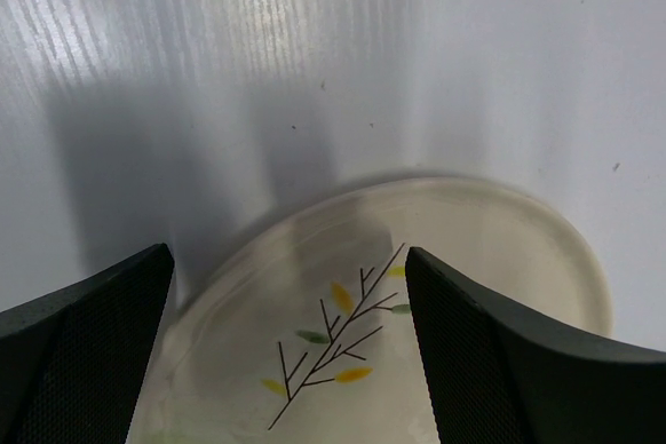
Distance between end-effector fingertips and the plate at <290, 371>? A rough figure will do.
0.05 m
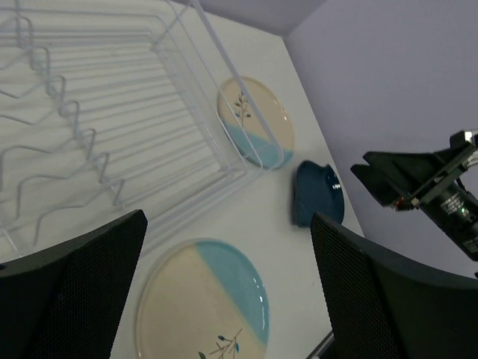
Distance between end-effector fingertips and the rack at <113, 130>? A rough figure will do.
0.30 m
